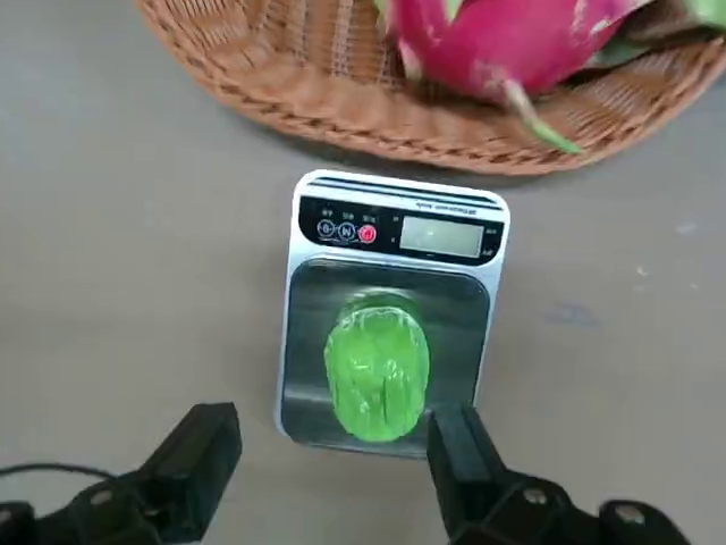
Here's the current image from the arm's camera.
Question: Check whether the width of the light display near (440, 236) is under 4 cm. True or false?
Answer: True.

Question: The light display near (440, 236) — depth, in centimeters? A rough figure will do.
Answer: Around 30 cm.

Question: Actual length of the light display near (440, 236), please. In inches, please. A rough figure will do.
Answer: 2 in or so.

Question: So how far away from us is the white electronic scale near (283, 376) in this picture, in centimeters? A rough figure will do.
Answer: That's 32 cm.

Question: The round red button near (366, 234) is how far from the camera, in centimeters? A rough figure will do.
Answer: Close to 30 cm.

